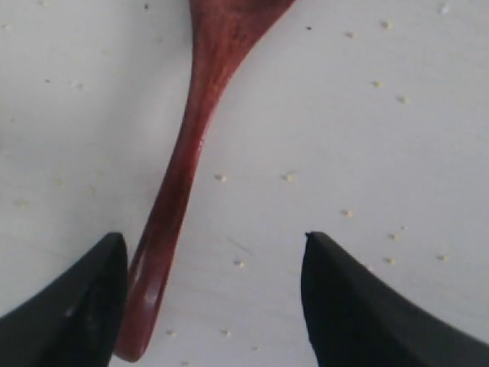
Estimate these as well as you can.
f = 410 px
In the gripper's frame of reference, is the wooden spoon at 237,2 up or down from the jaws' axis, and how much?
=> up 70 millimetres
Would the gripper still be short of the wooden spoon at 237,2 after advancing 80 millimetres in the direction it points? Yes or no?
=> no
